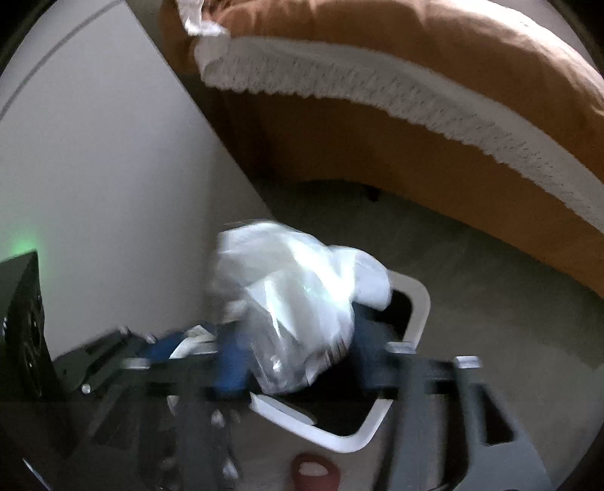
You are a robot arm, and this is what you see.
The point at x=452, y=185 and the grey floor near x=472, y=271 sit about 29.2 cm from each other.
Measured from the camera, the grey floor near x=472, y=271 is 46.4 cm away.
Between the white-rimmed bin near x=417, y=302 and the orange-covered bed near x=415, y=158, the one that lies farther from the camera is the orange-covered bed.
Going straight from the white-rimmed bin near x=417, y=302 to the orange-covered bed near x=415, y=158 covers 21.2 cm.
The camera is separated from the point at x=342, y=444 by 17.6 cm.
